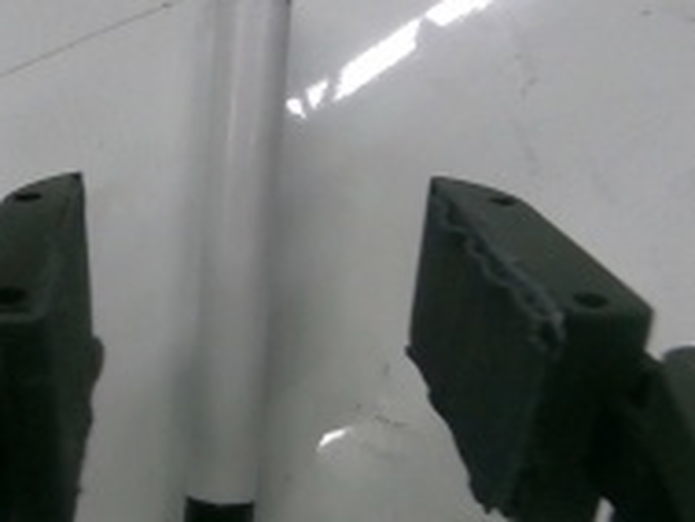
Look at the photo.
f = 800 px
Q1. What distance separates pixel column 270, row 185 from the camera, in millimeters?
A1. 115 mm.

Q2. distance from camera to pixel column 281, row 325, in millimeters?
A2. 122 mm.

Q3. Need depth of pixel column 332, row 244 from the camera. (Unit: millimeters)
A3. 125 mm.

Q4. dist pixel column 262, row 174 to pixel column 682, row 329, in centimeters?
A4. 7.5 cm.

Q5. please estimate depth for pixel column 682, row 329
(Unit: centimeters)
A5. 14.2 cm.

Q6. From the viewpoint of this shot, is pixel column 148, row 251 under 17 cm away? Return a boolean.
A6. True

